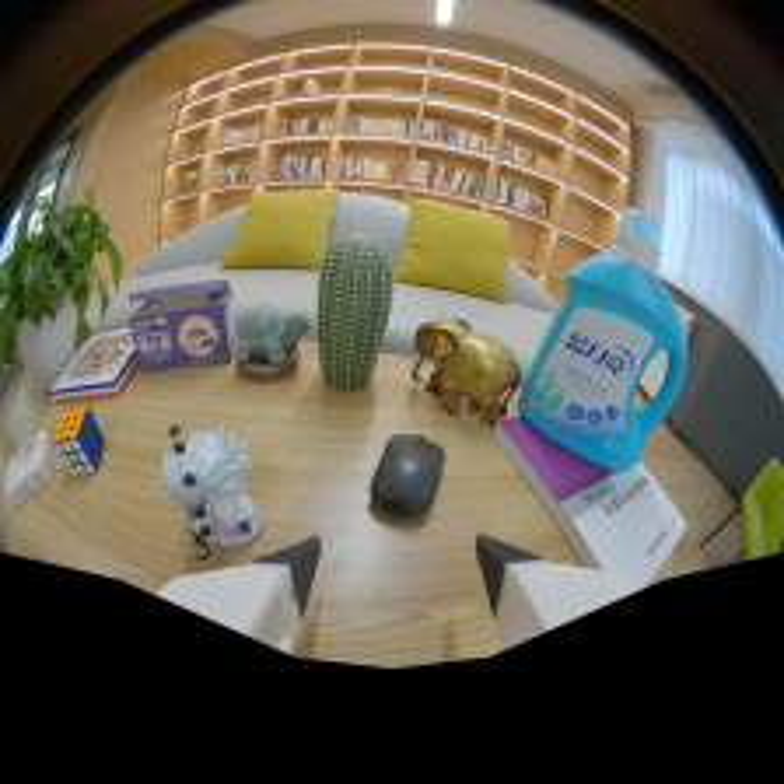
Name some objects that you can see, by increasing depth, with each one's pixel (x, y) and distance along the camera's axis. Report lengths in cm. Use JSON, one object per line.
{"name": "white dragon figurine", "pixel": [204, 470], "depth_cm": 15.7}
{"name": "white and purple book", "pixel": [628, 526], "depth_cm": 21.8}
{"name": "blue detergent bottle", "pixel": [617, 313], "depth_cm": 21.9}
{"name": "black computer mouse", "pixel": [407, 470], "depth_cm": 24.5}
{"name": "green cactus", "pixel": [355, 288], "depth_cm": 29.1}
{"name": "golden elephant figurine", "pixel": [481, 369], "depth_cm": 31.4}
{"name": "purple cardboard box", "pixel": [187, 323], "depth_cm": 33.9}
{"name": "gray-green elephant figurine", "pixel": [267, 334], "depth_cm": 35.1}
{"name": "yellow pillow", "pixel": [278, 229], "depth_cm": 96.8}
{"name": "yellow pillow", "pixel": [449, 246], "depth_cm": 98.7}
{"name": "gray sofa", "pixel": [201, 253], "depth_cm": 107.7}

